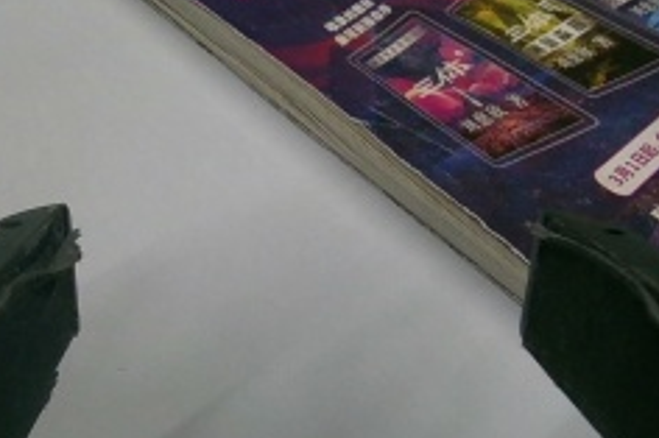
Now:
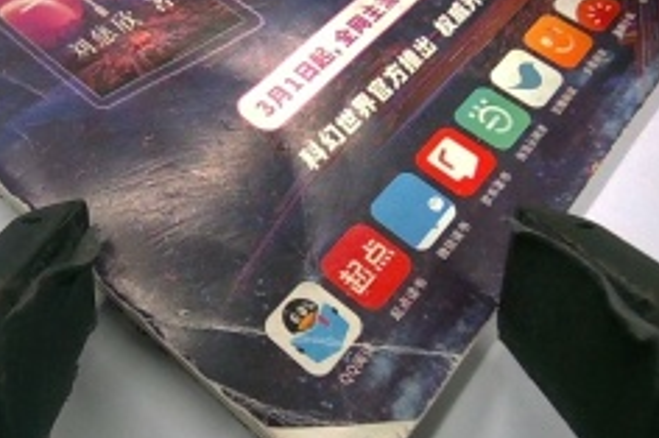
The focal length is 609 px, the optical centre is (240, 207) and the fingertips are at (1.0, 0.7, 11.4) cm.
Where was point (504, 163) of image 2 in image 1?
out of view
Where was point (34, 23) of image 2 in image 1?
[432, 105]
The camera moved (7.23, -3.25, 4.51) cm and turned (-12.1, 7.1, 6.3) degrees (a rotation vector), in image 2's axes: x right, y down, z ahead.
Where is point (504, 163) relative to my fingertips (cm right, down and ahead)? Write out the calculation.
In image 1: out of view, so can't triangulate
Estimated depth ≈ 11.8 cm
Right of the camera = (x − centre x) × depth ÷ focal length = (504 − 240) × 11.8 ÷ 609 = 5.1 cm
Down from the camera = (y − centre y) × depth ÷ focal length = (163 − 207) × 11.8 ÷ 609 = -0.9 cm
Offset = (right, down, depth) − fingertips = (5.1, -0.9, 11.8) − (1.0, 0.7, 11.4) = (4.1, -1.6, 0.4) cm
Between the fingers? maybe
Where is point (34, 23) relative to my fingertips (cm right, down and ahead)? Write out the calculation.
In image 1: (432, 105)
Lens distortion: small
With the camera's turn undone = (432, 105) rotated by (12.1, -7.1, -6.3) degrees = (341, -46)
Shift in x = 341 − 34 = 307 px
Pixels from centre = 341 − 240 = 101 px
Depth = (focal length × move right − pixels from centre × move ahead) ÷ shift = (609 × 7.23 − 101 × 4.51) ÷ 307 = (4403.07 − 455.51) ÷ 307 = 3947.56 ÷ 307 = 12.9 cm
Right of the camera = (x − centre x) × depth ÷ focal length = (34 − 240) × 12.9 ÷ 609 = -4.4 cm
Down from the camera = (y − centre y) × depth ÷ focal length = (23 − 207) × 12.9 ÷ 609 = -3.9 cm
Offset = (right, down, depth) − fingertips = (-4.4, -3.9, 12.9) − (1.0, 0.7, 11.4) = (-5.4, -4.6, 1.5) cm
Between the fingers? no
